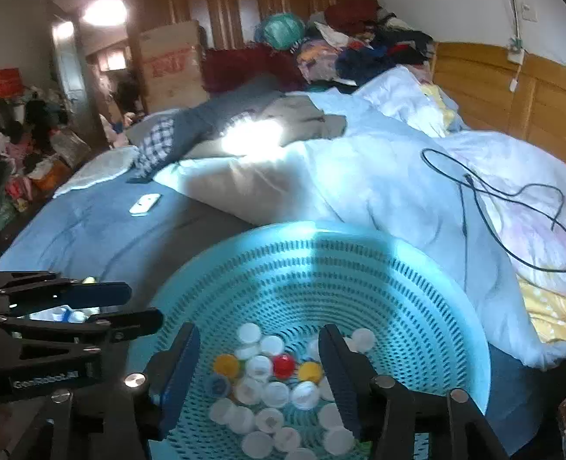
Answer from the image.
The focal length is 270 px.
(1) 1200mm: is the spot at pixel (267, 213) farther than that from the camera? Return a boolean.
Solution: False
(2) 2000mm: is the spot at pixel (370, 66) farther than that from the camera? Return a boolean.
Solution: False
(3) 220mm: is the spot at pixel (448, 270) farther than that from the camera? Return a boolean.
Solution: True
